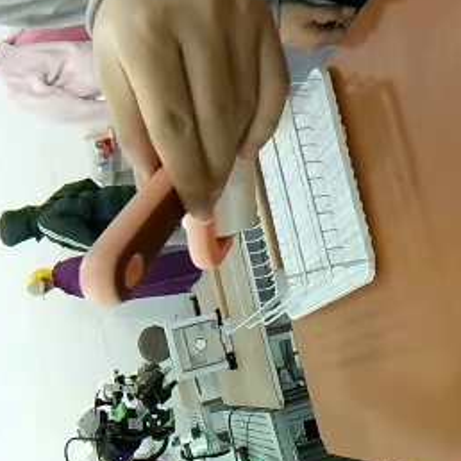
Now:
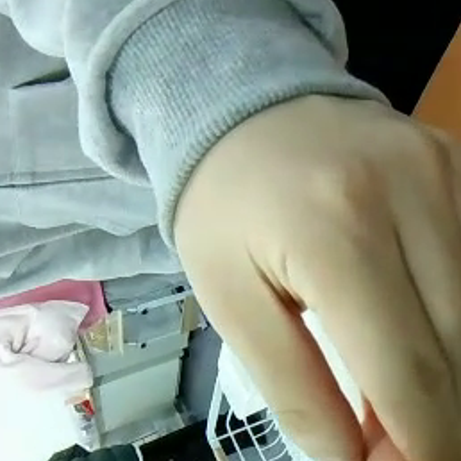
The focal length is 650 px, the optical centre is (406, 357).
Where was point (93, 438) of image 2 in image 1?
[107, 175]
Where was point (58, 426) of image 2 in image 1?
[75, 158]
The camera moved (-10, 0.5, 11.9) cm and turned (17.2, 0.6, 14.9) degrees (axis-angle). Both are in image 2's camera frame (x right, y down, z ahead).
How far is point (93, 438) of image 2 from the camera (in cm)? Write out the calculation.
In image 1: (107, 175)
Lens distortion: too large to triangulate
Depth by eye: about 449.6 cm
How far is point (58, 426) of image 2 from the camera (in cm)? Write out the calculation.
In image 1: (75, 158)
Lens distortion: too large to triangulate
Depth by eye: about 463.7 cm
